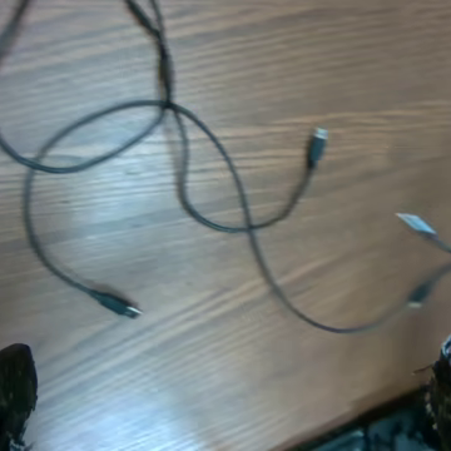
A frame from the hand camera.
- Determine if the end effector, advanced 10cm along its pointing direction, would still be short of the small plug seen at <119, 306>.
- Yes.
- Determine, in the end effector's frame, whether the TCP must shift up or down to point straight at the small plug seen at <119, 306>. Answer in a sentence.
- In the gripper's own frame, the vertical direction toward the small plug seen at <119, 306> is down.
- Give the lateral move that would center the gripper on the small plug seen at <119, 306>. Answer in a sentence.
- The horizontal offset in the image from the tool tip to the small plug seen at <119, 306> is 11.3cm left.
